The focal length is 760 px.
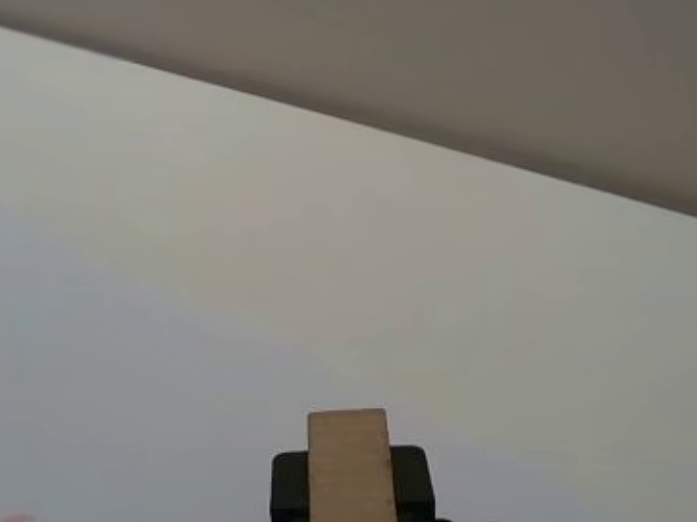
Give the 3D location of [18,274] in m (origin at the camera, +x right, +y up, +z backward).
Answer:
(-0.116, -0.005, -0.264)

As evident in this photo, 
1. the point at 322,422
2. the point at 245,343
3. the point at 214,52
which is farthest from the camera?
the point at 214,52

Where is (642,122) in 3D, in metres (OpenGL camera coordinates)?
(0.114, 0.054, -0.297)

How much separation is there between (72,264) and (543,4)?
19.9cm

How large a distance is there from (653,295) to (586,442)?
2.73 inches

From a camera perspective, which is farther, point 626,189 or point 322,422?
point 626,189

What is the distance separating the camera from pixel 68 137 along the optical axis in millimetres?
312

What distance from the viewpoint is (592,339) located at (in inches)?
10.46

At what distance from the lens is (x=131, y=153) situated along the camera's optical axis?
311 millimetres

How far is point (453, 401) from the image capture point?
0.807 ft

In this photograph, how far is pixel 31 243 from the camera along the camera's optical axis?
27.3cm

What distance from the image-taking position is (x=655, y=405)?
0.823 ft

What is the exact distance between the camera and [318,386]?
0.802ft

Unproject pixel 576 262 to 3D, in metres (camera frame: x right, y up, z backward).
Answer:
(0.086, -0.001, -0.286)

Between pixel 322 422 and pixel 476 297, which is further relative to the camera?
pixel 476 297

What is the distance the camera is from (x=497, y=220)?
0.298 metres

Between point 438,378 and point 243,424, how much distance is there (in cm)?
6.6

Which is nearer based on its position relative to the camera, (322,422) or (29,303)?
(322,422)

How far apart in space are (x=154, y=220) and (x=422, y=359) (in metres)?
0.115

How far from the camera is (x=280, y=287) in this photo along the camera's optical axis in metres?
0.269

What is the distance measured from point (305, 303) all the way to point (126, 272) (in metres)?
0.065

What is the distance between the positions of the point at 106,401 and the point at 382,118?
0.175 m

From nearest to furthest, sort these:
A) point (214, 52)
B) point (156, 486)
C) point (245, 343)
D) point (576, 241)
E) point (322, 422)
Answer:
point (322, 422) < point (156, 486) < point (245, 343) < point (576, 241) < point (214, 52)
